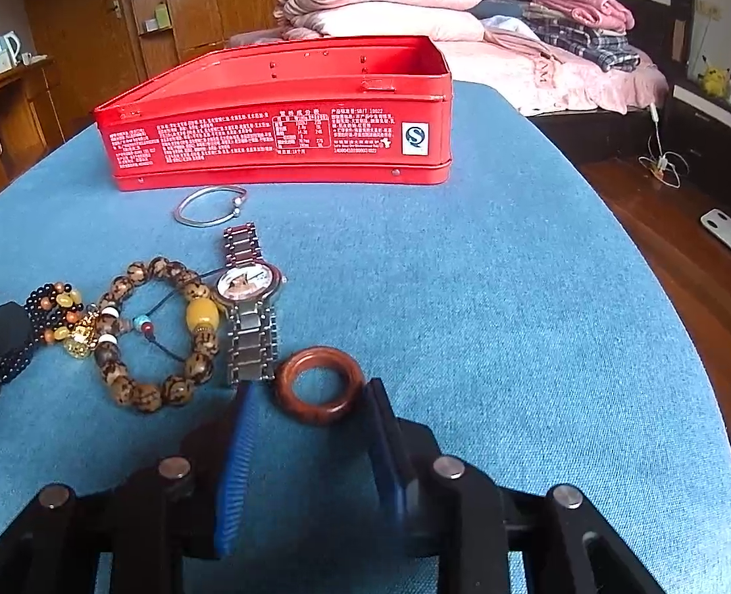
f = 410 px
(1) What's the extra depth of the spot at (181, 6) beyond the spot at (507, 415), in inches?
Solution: 91.0
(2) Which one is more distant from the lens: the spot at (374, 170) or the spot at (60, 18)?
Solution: spot at (60, 18)
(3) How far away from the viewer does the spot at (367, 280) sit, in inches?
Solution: 7.0
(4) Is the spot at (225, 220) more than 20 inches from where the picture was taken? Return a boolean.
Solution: False
